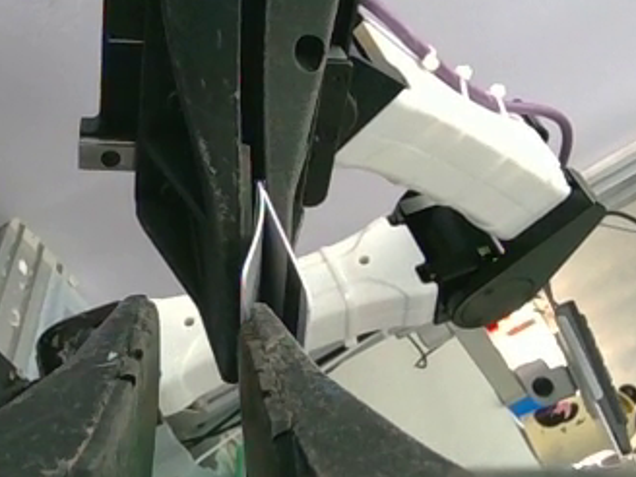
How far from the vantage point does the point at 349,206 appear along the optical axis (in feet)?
2.72

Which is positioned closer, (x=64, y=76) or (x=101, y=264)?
(x=64, y=76)

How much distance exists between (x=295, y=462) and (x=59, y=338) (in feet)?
1.61

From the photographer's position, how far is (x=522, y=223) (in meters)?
0.51

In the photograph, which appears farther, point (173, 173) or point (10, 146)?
point (10, 146)

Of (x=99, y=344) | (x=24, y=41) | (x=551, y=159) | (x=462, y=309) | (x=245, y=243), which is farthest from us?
(x=24, y=41)

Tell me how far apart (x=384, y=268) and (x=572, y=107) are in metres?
0.37

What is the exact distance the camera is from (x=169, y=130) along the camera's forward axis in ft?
0.75

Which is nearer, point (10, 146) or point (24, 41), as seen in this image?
point (24, 41)

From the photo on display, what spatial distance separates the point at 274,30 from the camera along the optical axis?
0.21 m

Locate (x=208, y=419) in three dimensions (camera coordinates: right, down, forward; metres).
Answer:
(-0.117, 0.191, 0.884)

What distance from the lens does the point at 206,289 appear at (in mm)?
213

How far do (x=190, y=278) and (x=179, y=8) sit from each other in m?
0.07

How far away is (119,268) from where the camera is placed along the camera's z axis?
841 millimetres

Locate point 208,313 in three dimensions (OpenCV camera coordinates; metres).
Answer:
(-0.028, 0.019, 0.210)

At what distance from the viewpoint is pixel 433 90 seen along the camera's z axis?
16.48 inches

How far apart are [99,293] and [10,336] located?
0.18 meters

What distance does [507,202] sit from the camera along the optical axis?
0.49m

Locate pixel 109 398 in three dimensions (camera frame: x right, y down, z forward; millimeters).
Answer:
(-24, 18, 94)

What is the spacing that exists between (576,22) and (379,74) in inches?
18.76

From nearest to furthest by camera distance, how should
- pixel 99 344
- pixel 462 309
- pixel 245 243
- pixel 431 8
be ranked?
pixel 99 344 → pixel 245 243 → pixel 462 309 → pixel 431 8

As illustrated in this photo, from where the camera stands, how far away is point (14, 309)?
0.71 metres
